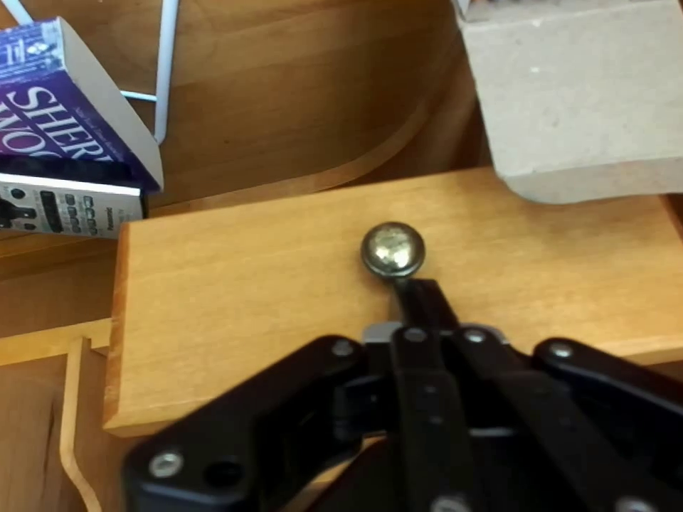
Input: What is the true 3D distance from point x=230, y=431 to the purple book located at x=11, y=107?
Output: Approximately 0.226 metres.
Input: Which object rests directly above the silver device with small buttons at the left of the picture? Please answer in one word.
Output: Book
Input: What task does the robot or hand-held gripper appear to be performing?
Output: Grasping a drawer knob
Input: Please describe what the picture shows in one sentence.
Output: A black gripper is positioned at a round metallic knob on a light wooden panel, with a purple book and a silver device with buttons to the left and a pale, cardboard-like flap at the upper right.
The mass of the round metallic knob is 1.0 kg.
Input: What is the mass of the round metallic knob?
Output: The mass of the round metallic knob is 1.0 kg.
